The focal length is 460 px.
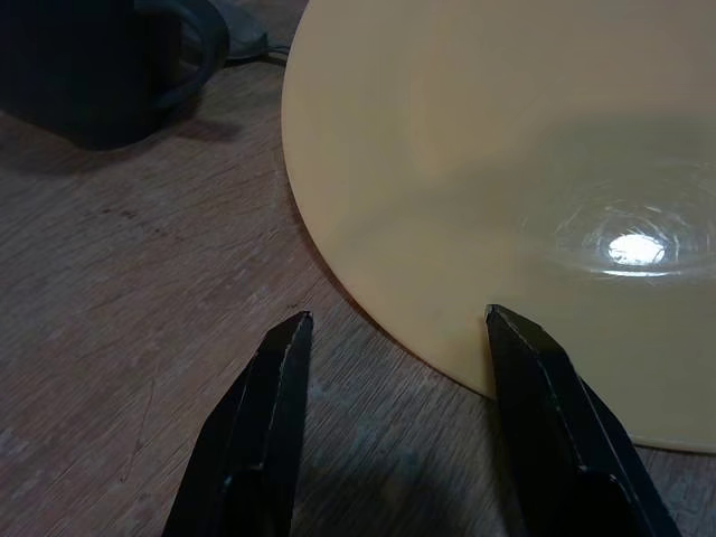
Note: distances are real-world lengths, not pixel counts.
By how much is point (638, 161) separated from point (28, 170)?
0.207 meters

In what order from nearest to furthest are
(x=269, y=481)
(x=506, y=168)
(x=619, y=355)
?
(x=269, y=481) → (x=619, y=355) → (x=506, y=168)

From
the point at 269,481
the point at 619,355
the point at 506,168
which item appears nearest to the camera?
the point at 269,481

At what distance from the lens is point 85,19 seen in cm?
14.3

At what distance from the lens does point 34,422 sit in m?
0.113

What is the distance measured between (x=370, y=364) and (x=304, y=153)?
0.204ft

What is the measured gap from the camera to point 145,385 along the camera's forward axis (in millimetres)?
117

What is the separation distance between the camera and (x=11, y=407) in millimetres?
116

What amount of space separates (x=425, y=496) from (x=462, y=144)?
3.60 inches

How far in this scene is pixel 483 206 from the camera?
122mm

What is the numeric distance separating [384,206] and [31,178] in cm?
13.9

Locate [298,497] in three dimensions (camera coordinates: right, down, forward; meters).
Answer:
(-0.014, 0.049, 0.097)

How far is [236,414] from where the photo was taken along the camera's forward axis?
77 millimetres

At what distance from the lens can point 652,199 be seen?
11.5 cm

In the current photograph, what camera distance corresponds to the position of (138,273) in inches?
5.46

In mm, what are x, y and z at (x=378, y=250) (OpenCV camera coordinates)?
(4, -4, 116)

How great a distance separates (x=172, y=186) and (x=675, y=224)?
0.155 m

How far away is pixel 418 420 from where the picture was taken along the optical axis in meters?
0.107

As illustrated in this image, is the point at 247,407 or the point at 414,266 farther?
the point at 414,266

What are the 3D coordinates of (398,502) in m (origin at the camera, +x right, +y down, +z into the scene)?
(0.008, 0.050, 0.096)

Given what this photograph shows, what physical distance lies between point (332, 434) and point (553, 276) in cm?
6.5

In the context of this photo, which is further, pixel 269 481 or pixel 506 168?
pixel 506 168

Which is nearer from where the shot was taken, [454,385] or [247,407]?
[247,407]
